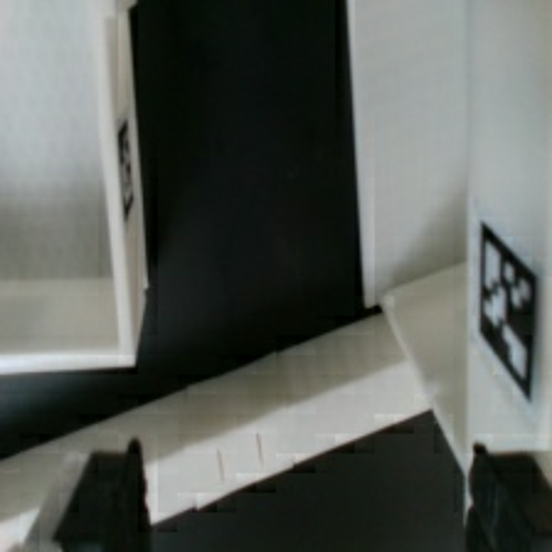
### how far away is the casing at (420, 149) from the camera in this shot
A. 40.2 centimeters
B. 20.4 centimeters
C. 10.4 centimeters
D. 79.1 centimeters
B

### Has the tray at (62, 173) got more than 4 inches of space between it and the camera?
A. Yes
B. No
A

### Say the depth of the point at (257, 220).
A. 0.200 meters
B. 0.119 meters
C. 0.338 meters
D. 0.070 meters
A

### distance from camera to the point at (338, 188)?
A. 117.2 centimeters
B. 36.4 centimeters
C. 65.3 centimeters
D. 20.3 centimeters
D

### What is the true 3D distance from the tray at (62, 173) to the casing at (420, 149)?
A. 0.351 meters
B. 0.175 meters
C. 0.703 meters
B

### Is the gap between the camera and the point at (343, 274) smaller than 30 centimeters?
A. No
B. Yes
B

